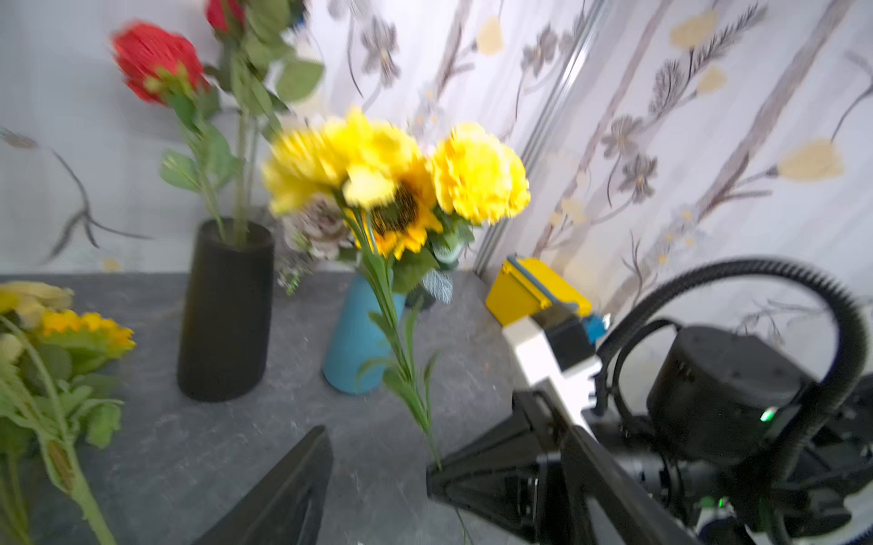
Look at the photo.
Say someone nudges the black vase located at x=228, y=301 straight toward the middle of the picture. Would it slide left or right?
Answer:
right
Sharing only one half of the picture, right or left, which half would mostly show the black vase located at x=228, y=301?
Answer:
left
